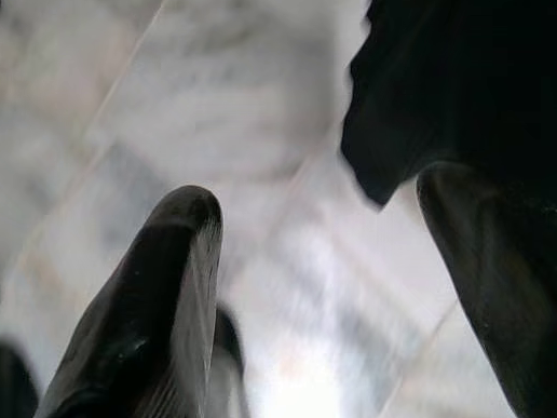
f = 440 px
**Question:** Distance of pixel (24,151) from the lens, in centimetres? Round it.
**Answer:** 59 cm.

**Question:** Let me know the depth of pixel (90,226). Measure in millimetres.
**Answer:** 595 mm.

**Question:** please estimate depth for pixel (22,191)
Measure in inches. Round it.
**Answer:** 23 in.

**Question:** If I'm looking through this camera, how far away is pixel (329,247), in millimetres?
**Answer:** 638 mm.

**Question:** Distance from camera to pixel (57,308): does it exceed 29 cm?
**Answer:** Yes.

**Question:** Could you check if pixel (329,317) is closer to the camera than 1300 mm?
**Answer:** Yes.

